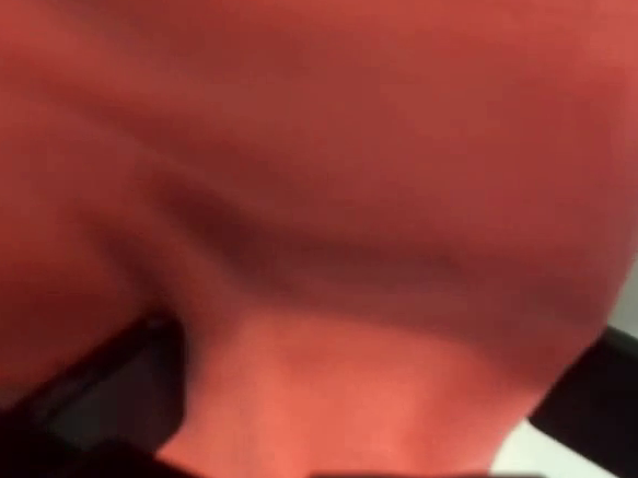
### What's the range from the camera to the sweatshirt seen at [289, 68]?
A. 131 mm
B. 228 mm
A.

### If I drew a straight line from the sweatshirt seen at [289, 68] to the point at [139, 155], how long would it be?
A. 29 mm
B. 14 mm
A.

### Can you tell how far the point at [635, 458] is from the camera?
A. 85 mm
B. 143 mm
B.

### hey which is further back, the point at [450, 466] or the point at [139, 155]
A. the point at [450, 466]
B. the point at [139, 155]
A.

